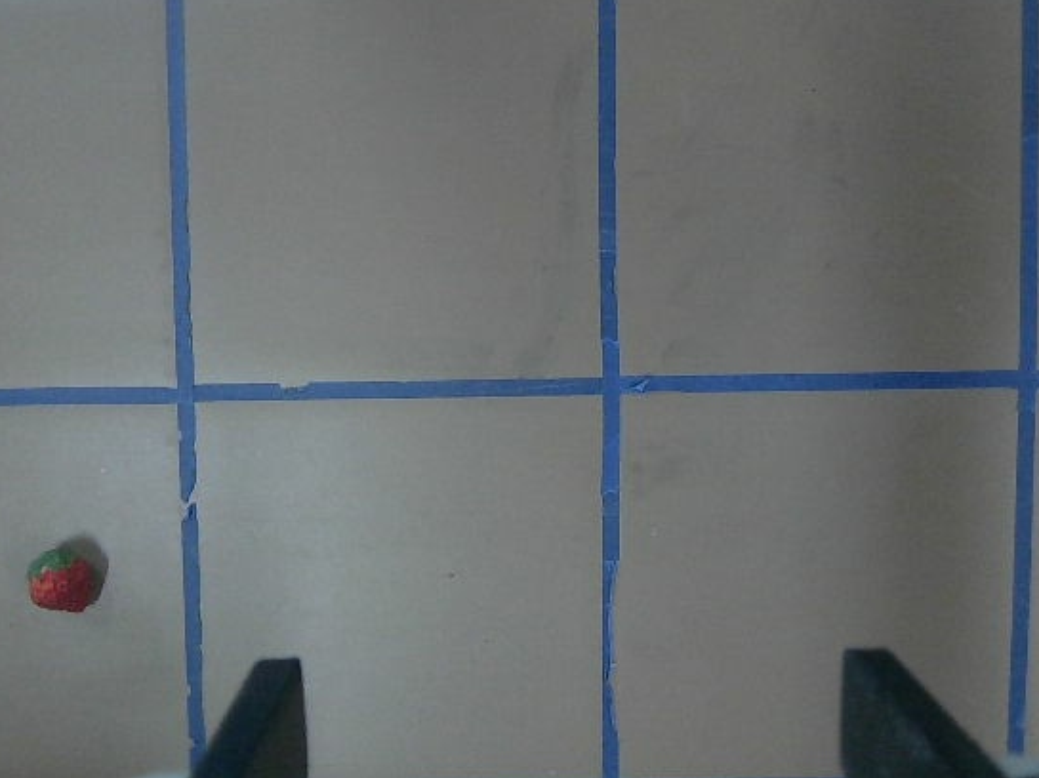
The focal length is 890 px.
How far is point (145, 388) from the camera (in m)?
0.50
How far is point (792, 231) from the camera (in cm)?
49.3
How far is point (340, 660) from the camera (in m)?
0.51
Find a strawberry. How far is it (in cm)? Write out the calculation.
Position in the image: (63, 582)
Edges: (63, 546), (63, 611)
Span in the image = 611 - 546 = 65 px
Physical span: about 3.6 cm
Depth = focal length * physical span / span in the image = 890 * 3.6 / 65 = 49.3 cm
